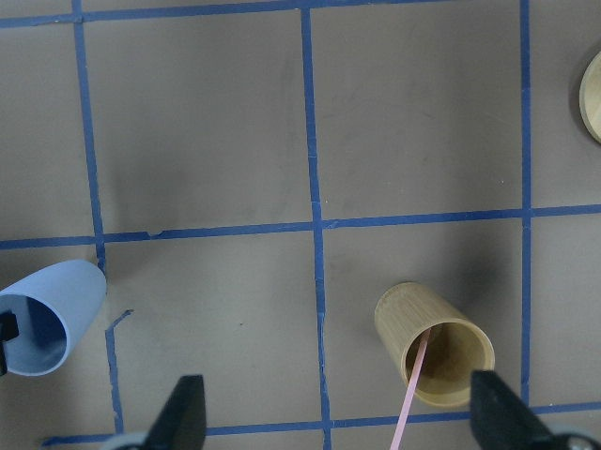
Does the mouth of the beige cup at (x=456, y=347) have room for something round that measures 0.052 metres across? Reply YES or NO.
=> YES.
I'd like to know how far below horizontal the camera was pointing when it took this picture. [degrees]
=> 83 degrees.
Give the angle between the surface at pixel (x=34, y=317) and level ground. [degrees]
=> 76 degrees.
